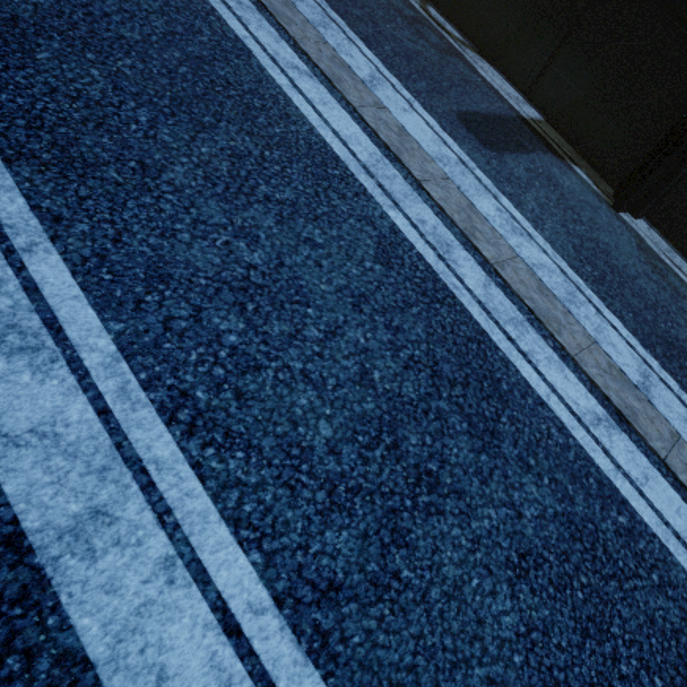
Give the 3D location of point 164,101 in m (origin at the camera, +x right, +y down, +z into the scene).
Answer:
(-1.45, -1.98, 4.52)

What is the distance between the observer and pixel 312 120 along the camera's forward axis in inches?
213

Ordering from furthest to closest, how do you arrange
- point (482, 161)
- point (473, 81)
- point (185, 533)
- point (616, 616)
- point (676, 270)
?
1. point (473, 81)
2. point (676, 270)
3. point (482, 161)
4. point (616, 616)
5. point (185, 533)

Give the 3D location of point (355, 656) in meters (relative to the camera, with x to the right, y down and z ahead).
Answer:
(0.06, 1.52, 2.35)

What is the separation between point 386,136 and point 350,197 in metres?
1.51

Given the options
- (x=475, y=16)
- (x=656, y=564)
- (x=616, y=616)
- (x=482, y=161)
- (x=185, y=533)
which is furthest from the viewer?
(x=475, y=16)

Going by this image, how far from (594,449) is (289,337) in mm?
2709

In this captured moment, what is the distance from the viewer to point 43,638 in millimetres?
2009

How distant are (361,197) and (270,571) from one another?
3525 millimetres

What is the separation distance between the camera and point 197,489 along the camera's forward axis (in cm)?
259

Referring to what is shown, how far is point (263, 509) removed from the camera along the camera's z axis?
8.67 ft

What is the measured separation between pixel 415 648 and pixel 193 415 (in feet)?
5.57

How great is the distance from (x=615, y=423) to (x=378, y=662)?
323 cm

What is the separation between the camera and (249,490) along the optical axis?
268cm

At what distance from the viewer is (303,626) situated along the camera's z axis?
2.35 meters

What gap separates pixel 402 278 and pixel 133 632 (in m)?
3.18

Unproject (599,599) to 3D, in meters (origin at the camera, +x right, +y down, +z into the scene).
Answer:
(1.71, 1.71, 3.08)

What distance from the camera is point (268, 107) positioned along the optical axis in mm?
5184

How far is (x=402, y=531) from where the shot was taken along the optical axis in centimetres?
286

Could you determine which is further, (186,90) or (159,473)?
(186,90)

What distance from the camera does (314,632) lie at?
92.6 inches

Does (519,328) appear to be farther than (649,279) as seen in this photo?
No

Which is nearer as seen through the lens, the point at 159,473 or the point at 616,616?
the point at 159,473
